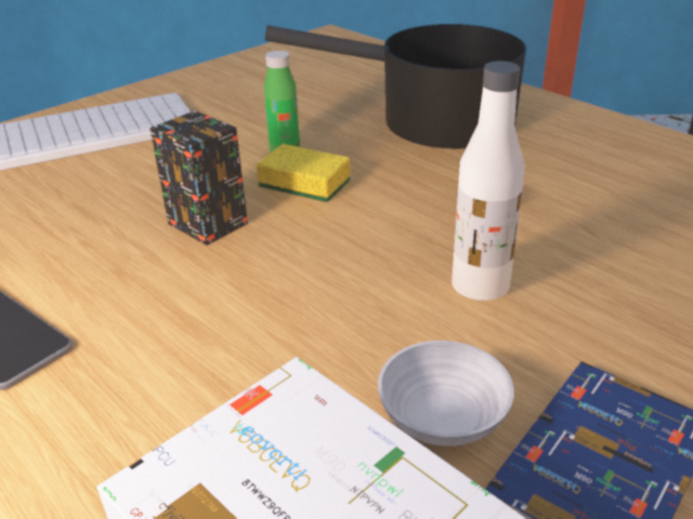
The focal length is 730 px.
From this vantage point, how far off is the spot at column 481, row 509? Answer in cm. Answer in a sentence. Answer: I'd say 41.4 centimetres.
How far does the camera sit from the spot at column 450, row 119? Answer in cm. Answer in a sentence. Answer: The depth is 98.9 centimetres.
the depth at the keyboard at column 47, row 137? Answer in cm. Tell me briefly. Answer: Somewhere near 103.3 centimetres.
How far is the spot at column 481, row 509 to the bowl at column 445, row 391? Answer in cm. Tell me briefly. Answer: Looks like 21.1 centimetres.
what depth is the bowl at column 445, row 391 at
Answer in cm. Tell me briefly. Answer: Roughly 62.2 centimetres.
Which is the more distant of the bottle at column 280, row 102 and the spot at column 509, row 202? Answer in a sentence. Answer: The bottle at column 280, row 102 is more distant.
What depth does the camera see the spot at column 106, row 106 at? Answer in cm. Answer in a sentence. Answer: I'd say 112.1 centimetres.
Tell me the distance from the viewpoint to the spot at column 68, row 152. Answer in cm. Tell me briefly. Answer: Roughly 101.5 centimetres.
